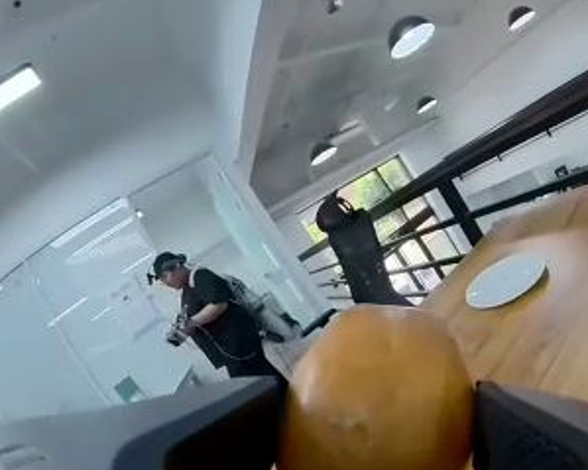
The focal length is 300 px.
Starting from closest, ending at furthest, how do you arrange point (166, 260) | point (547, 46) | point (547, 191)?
point (547, 191)
point (166, 260)
point (547, 46)

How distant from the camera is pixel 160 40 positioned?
2.723 meters

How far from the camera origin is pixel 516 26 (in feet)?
10.957

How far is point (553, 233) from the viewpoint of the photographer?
0.440 metres

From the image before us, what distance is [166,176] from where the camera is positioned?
9.609 feet

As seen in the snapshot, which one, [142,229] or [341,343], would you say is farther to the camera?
[142,229]

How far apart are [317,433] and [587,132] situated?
6634 mm

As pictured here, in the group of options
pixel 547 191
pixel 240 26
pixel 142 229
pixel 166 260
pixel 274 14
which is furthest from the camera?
pixel 142 229

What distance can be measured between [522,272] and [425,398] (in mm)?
482

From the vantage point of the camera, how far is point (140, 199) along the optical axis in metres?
2.918

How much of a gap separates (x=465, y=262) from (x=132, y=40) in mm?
3343

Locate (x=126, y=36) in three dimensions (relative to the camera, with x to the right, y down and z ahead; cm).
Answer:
(-163.4, -178.6, 242.8)

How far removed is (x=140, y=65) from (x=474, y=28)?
589.9 centimetres

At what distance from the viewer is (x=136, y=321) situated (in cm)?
262.4

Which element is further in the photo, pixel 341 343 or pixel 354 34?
pixel 354 34

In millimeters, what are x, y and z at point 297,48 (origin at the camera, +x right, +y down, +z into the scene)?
(-55, -2682, 3948)

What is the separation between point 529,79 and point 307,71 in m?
4.387

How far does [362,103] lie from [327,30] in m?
2.310

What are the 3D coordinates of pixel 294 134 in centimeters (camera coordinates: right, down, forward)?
(-5.1, -213.9, 627.3)

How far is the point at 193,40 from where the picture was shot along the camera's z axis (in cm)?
255.4

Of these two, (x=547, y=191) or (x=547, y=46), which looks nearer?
(x=547, y=191)

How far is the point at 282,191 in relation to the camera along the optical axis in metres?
5.989

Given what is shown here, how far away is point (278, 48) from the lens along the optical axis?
5.644ft
